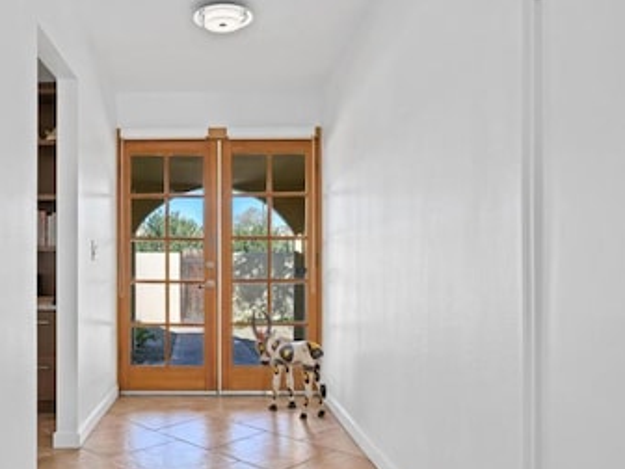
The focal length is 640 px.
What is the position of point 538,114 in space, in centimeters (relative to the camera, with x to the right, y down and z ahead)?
(59, -32, 187)

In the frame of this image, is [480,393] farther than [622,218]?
Yes

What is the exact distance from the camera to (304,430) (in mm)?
4131

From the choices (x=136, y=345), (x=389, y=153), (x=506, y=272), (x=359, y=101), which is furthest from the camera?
(x=136, y=345)

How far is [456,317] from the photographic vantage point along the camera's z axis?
2.43 m

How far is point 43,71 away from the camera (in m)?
4.14

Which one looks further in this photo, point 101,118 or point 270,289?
point 270,289

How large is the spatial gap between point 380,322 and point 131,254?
247 centimetres

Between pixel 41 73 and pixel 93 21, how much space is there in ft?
2.42

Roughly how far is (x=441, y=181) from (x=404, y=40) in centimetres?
86

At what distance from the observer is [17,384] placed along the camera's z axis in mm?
2444

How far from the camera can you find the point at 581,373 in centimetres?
166

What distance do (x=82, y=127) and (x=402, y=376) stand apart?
231 centimetres

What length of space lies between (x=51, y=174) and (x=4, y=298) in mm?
2546

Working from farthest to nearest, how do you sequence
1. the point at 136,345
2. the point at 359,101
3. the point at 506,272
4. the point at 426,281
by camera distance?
the point at 136,345, the point at 359,101, the point at 426,281, the point at 506,272

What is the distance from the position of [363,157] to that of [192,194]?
1839 millimetres

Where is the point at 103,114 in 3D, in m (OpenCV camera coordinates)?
(-1.50, -0.87, 4.49)

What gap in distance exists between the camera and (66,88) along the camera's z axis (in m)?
3.54

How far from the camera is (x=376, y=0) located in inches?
142

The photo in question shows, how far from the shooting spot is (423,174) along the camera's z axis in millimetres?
2837

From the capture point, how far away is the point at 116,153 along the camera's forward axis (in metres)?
5.06

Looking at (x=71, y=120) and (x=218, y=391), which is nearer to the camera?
(x=71, y=120)

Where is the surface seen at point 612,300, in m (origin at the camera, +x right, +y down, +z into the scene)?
(0.65, 0.15, 1.55)
